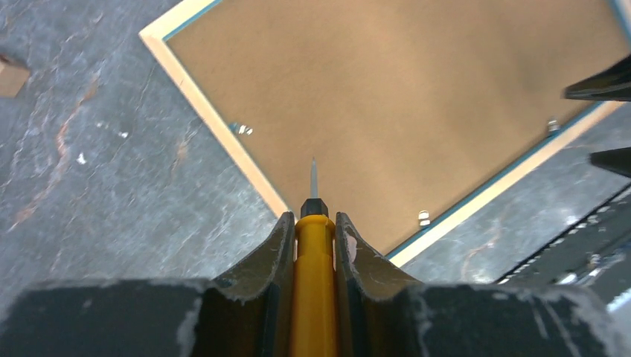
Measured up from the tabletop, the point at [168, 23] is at 0.017 meters.
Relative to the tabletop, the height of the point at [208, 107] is 0.020 meters.
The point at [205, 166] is 0.000 meters above the tabletop.
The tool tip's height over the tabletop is 0.193 meters.
